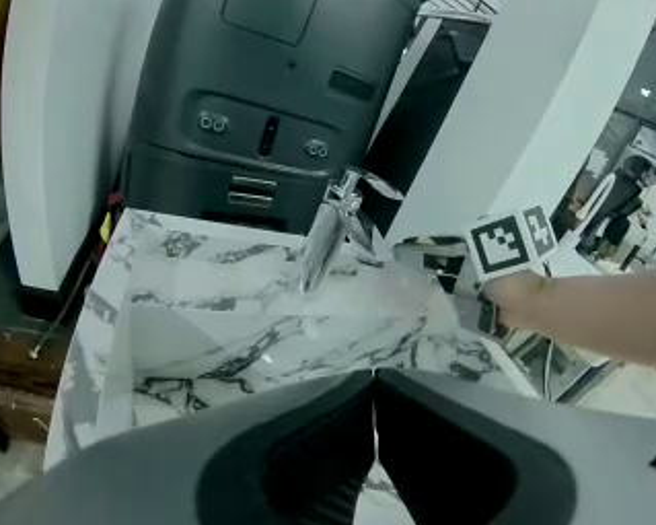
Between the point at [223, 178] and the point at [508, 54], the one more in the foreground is the point at [508, 54].
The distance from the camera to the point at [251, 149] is 62.9 centimeters.
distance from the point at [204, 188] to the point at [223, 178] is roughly 4.7 centimeters
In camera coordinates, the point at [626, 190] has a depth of 165.4 centimeters.
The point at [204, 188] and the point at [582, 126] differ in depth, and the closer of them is the point at [582, 126].
